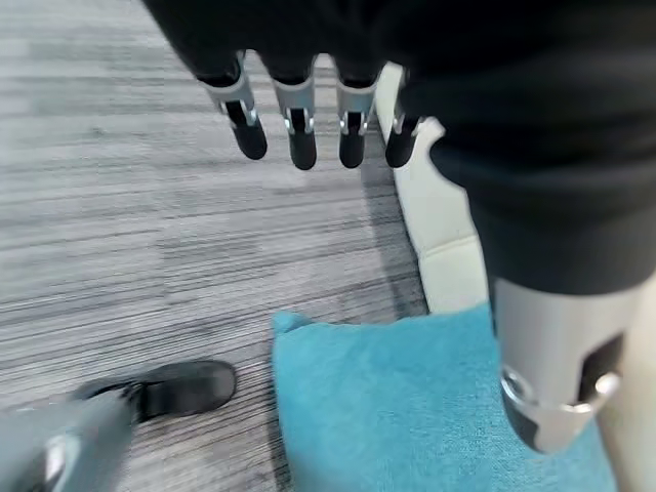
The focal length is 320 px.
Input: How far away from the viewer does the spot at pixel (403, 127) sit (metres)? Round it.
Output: 0.14 metres
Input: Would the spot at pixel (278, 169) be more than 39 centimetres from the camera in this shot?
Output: yes
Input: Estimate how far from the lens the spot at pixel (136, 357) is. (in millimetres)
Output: 435 millimetres
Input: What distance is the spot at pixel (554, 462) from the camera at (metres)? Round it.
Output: 0.19 metres
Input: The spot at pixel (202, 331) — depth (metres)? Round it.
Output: 0.46 metres
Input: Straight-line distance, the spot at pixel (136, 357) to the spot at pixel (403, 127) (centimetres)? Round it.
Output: 46 centimetres
